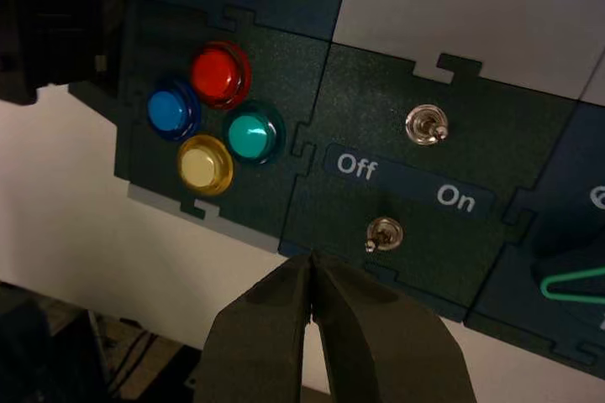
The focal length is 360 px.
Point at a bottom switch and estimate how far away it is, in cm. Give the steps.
Pixel: (385, 234)
Edge pixels: (366, 235), (403, 235)
Size in pixels = 403 - 366 = 37 px
Actual size: about 1.7 cm
Distance from the camera = focal length * actual size / size in pixels = 360 * 1.7 / 37 = 16.5 cm
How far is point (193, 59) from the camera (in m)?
0.183
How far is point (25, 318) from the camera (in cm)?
26.2
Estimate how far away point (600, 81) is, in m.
0.131
